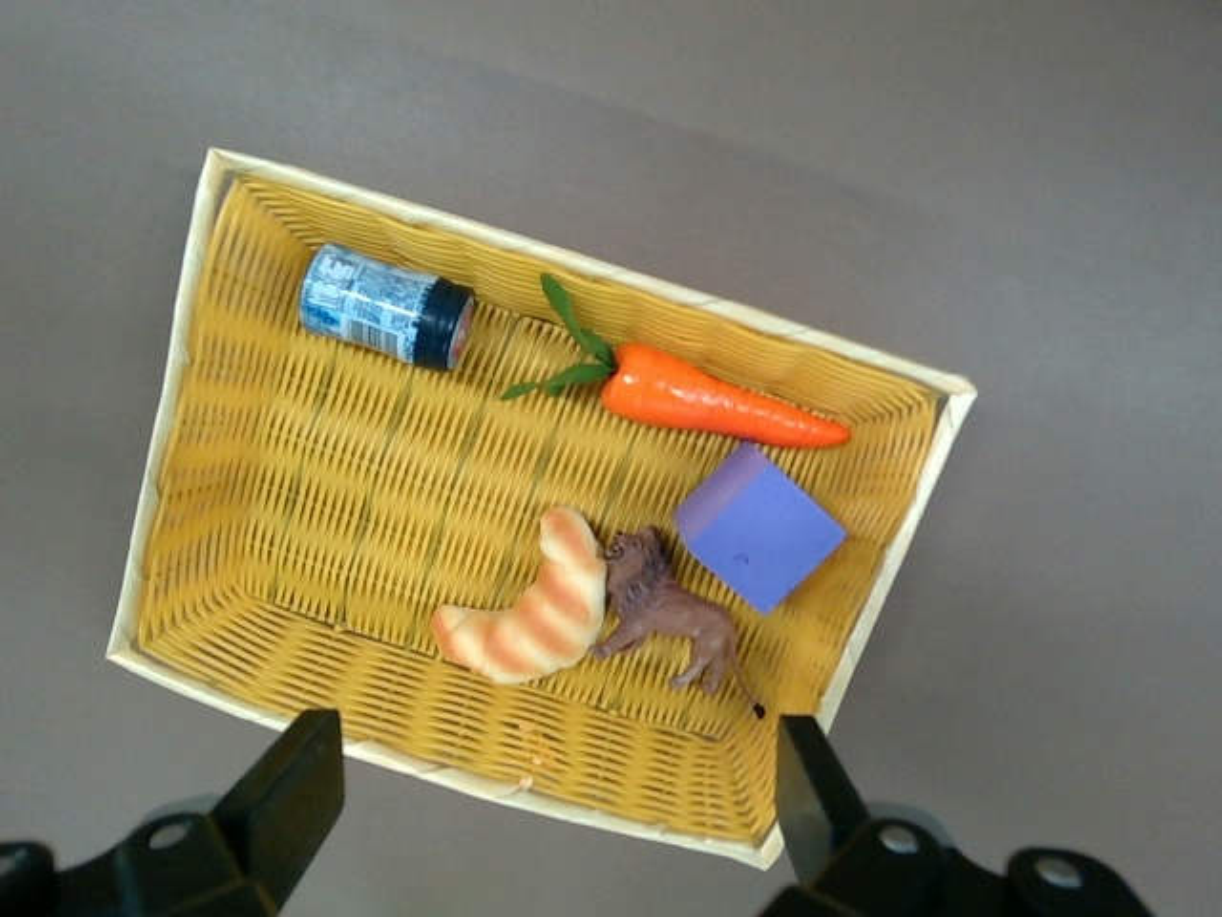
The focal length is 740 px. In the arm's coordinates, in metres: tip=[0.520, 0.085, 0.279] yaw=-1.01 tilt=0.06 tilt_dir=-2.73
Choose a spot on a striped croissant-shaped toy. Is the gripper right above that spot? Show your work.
Striped croissant-shaped toy: at (537, 639)
Where the gripper would land: (596, 481)
Gap right in the image ≈ -0.035 m
Gap up in the image ≈ -0.083 m
Image right, in the arm's axes = (cos(yaw), sin(yaw)) = (cos(-1.01), sin(-1.01)) = (0.532, -0.847)
Image up, in the arm's axes = (-sin(yaw), cos(yaw)) = (0.847, 0.532)
Move = gap right · image right + gap up · image up = -0.035 · (0.532, -0.847) + (-0.083) · (0.847, 0.532) = (-0.089, -0.015) m
New position = tip + move = (0.520, 0.085) + (-0.089, -0.015) = (0.431, 0.070) m
Length of the move = √((-0.089)² + (-0.015)²) = 0.090 m
Lined up (within 0.02 m)? 0.090 ≥ 0.02, so no
